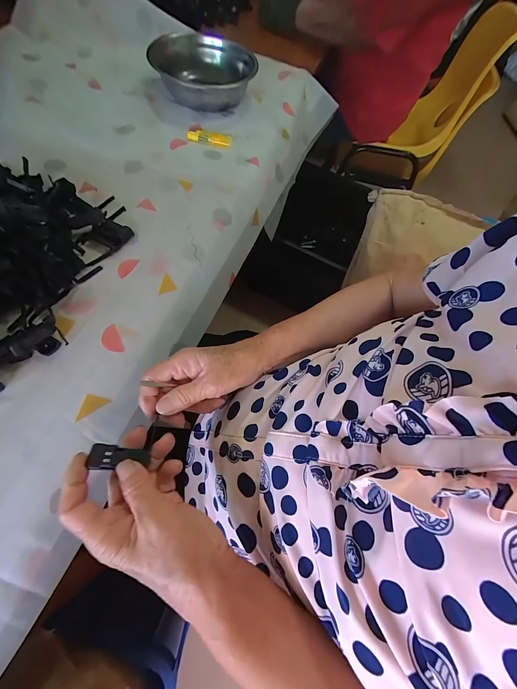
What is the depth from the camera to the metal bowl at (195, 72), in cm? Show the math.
Opposite edges: (149, 63), (258, 63)
Actual size parallel to the image plane ≈ 23.0 cm
Apparent size = 258 - 149 = 109 px
Focal length ≈ 270 px
Distance = focal length * actual size / apparent size = 270 * 23.0 / 109 = 57.0 cm
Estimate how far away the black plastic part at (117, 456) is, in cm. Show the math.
Opposite edges: (86, 456), (150, 458)
Actual size parallel to the image plane ≈ 5.5 cm
Apparent size = sqrt((150 - 86)^2 + (458 - 456)^2) = 64 px
Distance = focal length * actual size / apparent size = 270 * 5.5 / 64 = 23.2 cm
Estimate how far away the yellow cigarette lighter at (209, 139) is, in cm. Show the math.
Opposite edges: (187, 133), (231, 142)
Actual size parallel to the image plane ≈ 8.6 cm
Apparent size = sqrt((231 - 187)^2 + (142 - 133)^2) = 45 px
Distance = focal length * actual size / apparent size = 270 * 8.6 / 45 = 51.6 cm
